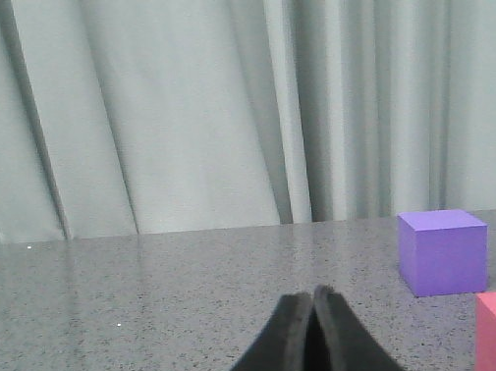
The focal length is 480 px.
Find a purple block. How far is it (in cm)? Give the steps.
Pixel: (441, 242)
Endpoints: (399, 254), (486, 251)
Apparent size = √((486 - 399)² + (254 - 251)²) = 87 px
True size ≈ 7.9 cm
Depth = focal length × true size / apparent size = 480 × 7.9 / 87 = 43.6 cm
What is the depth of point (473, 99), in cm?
65.2
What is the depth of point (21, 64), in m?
0.615
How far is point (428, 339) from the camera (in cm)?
34.5
